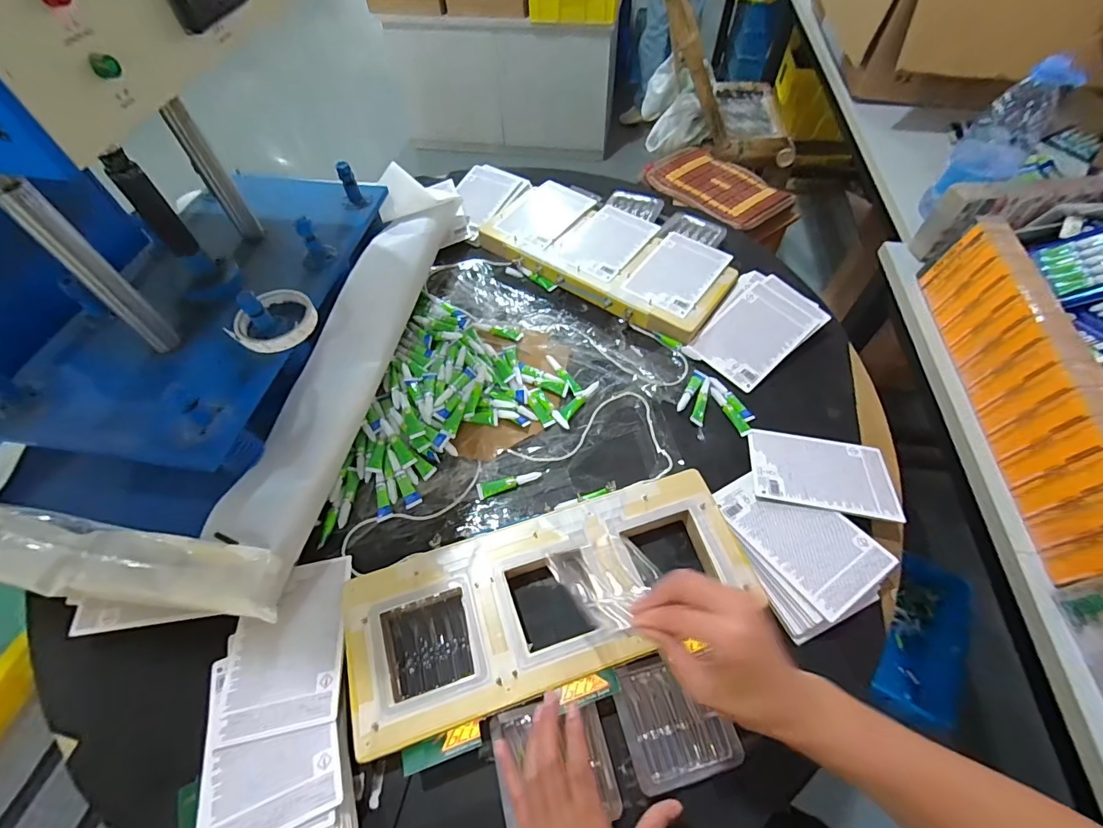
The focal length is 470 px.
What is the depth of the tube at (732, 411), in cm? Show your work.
Edge pixels: (711, 385), (748, 435)
True size: about 8.6 cm
Apparent size = sqrt((748 - 711)^2 + (435 - 385)^2) = 62 px
Distance = focal length * true size / apparent size = 470 * 8.6 / 62 = 65.2 cm
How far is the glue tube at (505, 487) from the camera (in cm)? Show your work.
Edge pixels: (477, 490), (542, 475)
True size: about 8.6 cm
Apparent size = sqrt((542 - 477)^2 + (490 - 475)^2) = 67 px
Distance = focal length * true size / apparent size = 470 * 8.6 / 67 = 60.3 cm
